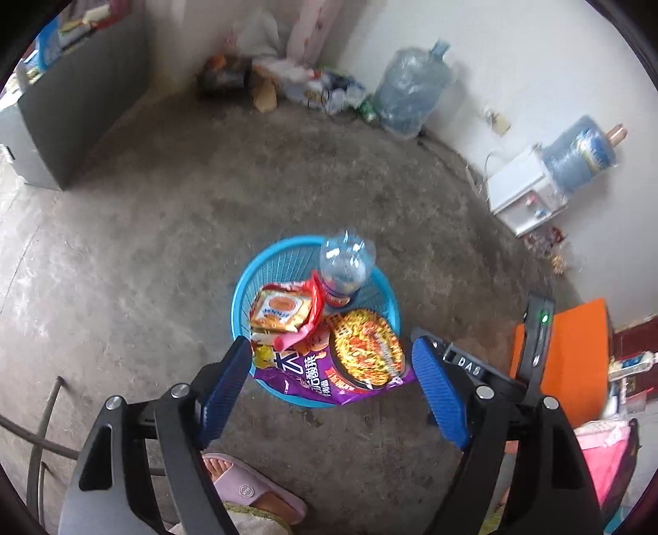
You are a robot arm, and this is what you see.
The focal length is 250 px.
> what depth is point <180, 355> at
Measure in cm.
45.1
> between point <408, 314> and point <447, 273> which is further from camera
point <447, 273>
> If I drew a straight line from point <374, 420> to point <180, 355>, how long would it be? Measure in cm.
47.0
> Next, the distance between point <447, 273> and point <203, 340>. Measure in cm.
72.8
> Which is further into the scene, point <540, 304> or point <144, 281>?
point <144, 281>
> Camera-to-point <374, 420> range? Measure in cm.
54.1
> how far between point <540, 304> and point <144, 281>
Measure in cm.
67.5
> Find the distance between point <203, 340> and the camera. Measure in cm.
48.0
